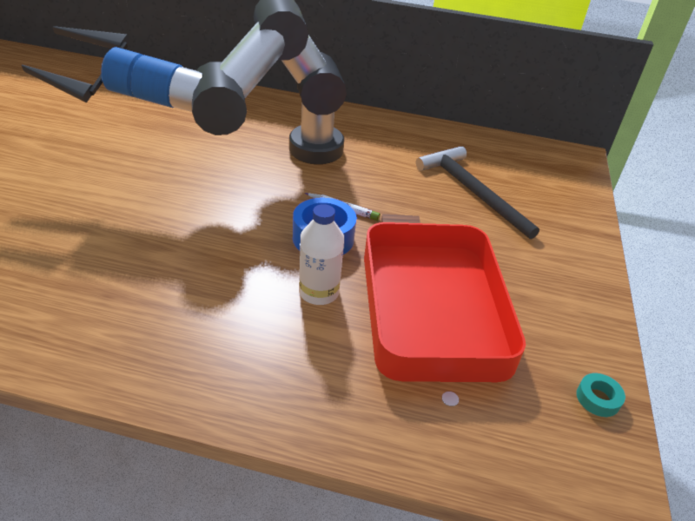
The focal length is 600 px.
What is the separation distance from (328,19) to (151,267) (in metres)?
0.699

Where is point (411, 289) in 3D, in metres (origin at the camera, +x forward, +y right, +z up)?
(0.945, 0.100, -0.046)

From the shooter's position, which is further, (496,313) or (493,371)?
(496,313)

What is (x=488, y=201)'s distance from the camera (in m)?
1.126

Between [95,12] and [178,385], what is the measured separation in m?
1.058

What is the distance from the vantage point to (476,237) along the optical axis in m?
1.007

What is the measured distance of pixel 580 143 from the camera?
1.352 metres

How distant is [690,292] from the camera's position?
6.984 ft

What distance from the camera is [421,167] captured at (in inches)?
47.52

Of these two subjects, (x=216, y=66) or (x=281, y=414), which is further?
(x=216, y=66)

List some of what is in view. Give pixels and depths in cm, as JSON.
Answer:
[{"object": "hammer", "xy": [477, 187], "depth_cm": 114.7}, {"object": "bottle", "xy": [321, 257], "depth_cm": 84.7}, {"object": "bin", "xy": [440, 305], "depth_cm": 92.4}]

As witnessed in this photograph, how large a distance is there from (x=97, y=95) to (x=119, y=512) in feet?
3.121

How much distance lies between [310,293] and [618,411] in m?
0.449

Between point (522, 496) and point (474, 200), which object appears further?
point (474, 200)

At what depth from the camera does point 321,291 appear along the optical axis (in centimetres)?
89.0

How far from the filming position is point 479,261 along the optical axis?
1010mm

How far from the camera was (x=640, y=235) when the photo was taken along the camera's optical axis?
2.362m

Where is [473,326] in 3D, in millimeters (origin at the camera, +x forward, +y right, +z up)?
(896, 188, -97)
